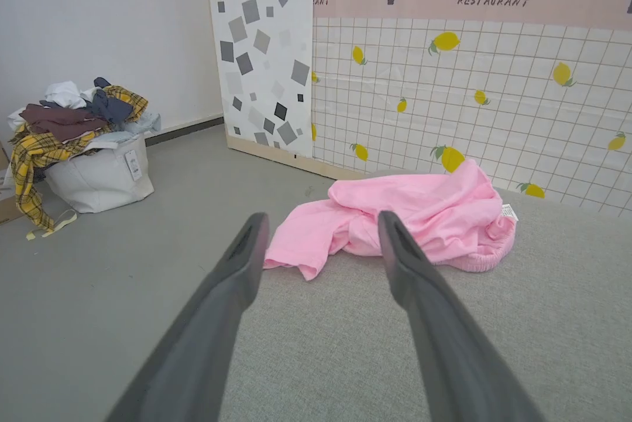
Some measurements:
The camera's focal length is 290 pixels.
The width of the garment at (x=67, y=122) is 0.106 m.
Comparing how far the cloth at (x=446, y=206) and the lemon-and-bottle print sheet at (x=262, y=27) are from the camera, the farther is the lemon-and-bottle print sheet.
The segment joining the cloth at (x=446, y=206) and the lemon-and-bottle print sheet at (x=262, y=27) has a length of 1.129 m.
The depth of the garment at (x=67, y=122) is 0.897 m.
